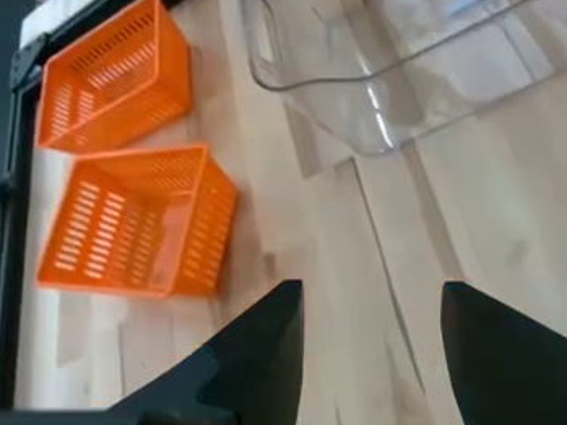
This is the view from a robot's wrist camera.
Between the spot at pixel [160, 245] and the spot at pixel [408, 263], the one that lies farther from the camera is the spot at pixel [160, 245].
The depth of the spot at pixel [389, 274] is 32.8 centimeters.
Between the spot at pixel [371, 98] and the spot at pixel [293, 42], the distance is 10.8 centimeters.
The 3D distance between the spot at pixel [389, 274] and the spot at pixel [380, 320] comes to 2.9 centimeters.
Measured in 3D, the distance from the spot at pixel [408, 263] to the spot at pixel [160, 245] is 22.2 centimeters.
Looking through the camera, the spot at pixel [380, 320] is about 32.1 centimeters away.
